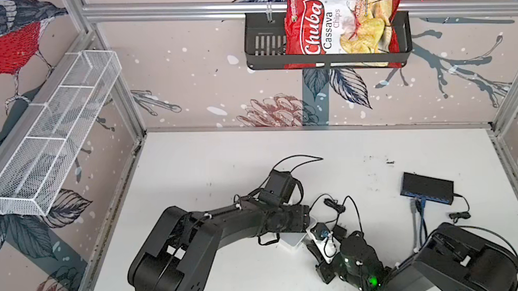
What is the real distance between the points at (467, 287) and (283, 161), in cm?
43.7
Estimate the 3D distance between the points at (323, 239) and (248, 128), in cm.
58.9
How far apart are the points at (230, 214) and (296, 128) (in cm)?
70.7
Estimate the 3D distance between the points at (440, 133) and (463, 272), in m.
0.798
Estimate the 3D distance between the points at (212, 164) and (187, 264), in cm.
66.8
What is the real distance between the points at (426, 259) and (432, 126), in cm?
83.0
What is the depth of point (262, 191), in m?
0.805
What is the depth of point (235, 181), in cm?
113.2
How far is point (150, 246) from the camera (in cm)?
53.1
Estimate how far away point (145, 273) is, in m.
0.516
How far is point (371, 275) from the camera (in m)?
0.762
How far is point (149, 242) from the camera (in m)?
0.534
